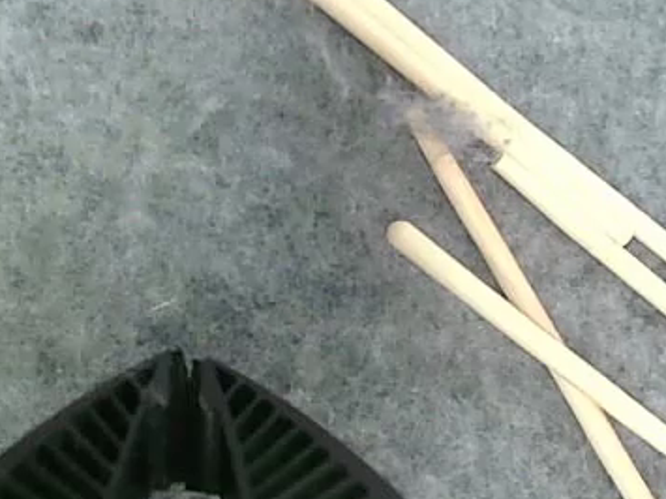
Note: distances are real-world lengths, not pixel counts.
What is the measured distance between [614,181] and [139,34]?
118 millimetres

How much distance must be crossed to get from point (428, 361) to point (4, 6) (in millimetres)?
110

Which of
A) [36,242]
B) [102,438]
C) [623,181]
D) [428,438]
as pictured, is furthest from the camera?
[623,181]

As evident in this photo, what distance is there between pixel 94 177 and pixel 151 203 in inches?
0.46

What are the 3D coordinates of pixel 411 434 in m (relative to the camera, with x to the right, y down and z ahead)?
(0.016, 0.037, 0.174)

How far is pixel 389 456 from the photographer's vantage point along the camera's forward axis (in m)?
0.17

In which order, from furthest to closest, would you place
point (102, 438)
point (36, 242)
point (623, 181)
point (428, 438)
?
point (623, 181) → point (428, 438) → point (36, 242) → point (102, 438)

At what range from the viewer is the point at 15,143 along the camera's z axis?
0.15 metres

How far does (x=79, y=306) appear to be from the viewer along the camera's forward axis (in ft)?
0.49

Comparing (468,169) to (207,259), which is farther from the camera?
(468,169)

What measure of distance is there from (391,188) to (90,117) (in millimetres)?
65

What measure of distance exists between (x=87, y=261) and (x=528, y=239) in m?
0.10

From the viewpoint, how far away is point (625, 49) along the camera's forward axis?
22.2 centimetres

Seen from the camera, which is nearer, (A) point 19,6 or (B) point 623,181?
(A) point 19,6

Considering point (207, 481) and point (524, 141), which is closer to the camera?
point (207, 481)

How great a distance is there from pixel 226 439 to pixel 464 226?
0.09m

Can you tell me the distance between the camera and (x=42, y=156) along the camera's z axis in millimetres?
152

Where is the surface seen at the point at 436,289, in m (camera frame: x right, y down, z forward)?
(0.022, 0.009, 0.184)

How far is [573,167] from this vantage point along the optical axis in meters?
0.20

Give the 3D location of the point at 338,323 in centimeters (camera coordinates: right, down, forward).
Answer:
(0.1, 1.5, 17.2)

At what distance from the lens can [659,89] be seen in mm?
224

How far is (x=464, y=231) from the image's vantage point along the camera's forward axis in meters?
0.19

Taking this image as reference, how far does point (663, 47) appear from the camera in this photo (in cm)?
22.8
